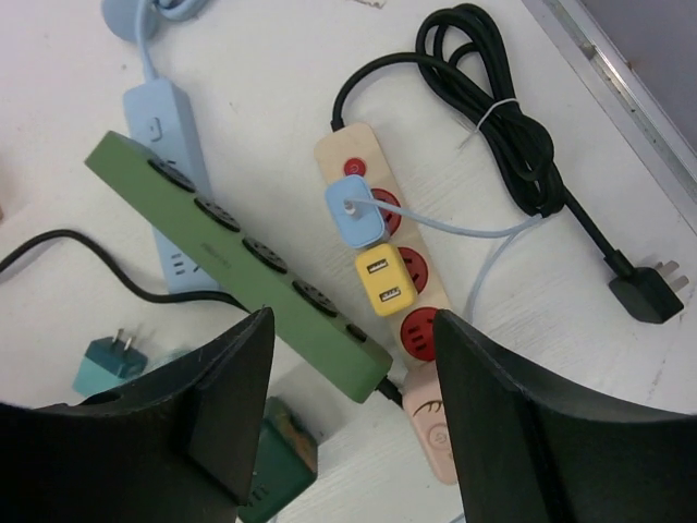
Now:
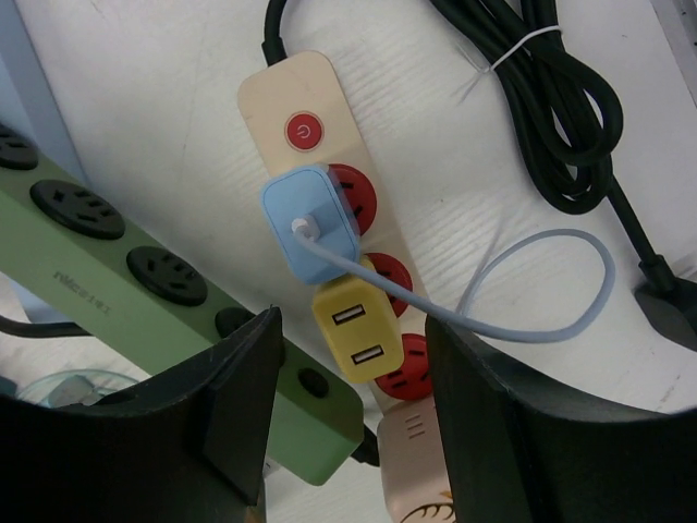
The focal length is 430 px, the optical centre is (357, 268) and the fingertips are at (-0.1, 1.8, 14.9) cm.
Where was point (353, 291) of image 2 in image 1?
[380, 251]
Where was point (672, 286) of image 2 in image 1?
[630, 271]
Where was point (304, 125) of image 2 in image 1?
[354, 165]
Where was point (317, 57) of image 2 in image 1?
[364, 125]
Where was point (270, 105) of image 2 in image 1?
[333, 153]
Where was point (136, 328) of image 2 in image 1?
[246, 280]
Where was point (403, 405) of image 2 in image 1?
[423, 364]
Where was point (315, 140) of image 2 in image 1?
[361, 173]
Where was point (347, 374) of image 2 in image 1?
[377, 309]
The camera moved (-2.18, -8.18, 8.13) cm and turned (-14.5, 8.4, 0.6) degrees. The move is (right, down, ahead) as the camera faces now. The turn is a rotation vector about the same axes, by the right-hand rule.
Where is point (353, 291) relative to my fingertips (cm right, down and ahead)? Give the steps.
In image 1: (380, 251)
Lens distortion: small
Corrected for the turn = (380, 251) rotated by (14.5, -8.4, -0.6) degrees = (315, 138)
Parallax in y = 138 - 291 = -153 px
Pixels from centre = 138 - 268 = -130 px
Depth = (focal length · move down - pixels from centre · move ahead) / parallax = (430 · (-8.18) - (-130) · 8.13) / (-153) = (-3517.4 - (-1056.9)) / (-153) = -2460.5 / (-153) = 16.1 cm
Right of the camera = (x - centre x) · depth / focal length = (353 - 357) · 16.1 / 430 = -0.1 cm
Down from the camera = (y - centre y) · depth / focal length = (291 - 268) · 16.1 / 430 = 0.9 cm
From the fingertips = (right, down, depth) - fingertips = (-0.1, 0.9, 16.1) - (-0.1, 1.8, 14.9) = (0.0, -0.9, 1.2) cm
Between the fingers? maybe
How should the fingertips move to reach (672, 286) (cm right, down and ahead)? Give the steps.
In image 1: (630, 271)
Lens distortion: small
Corrected for the turn = (630, 271) rotated by (14.5, -8.4, -0.6) degrees = (554, 161)
Parallax in y = 161 - 286 = -125 px
Pixels from centre = 161 - 268 = -107 px
Depth = (focal length · move down - pixels from centre · move ahead) / parallax = (430 · (-8.18) - (-107) · 8.13) / (-125) = (-3517.4 - (-869.91)) / (-125) = -2647.49 / (-125) = 21.2 cm
Right of the camera ≈ 15.8 cm
Down from the camera ≈ 0.9 cm
From the fingertips = (right, down, depth) - fingertips = (15.8, 0.9, 21.2) - (-0.1, 1.8, 14.9) = (15.9, -0.9, 6.3) cm
Between the fingers? no
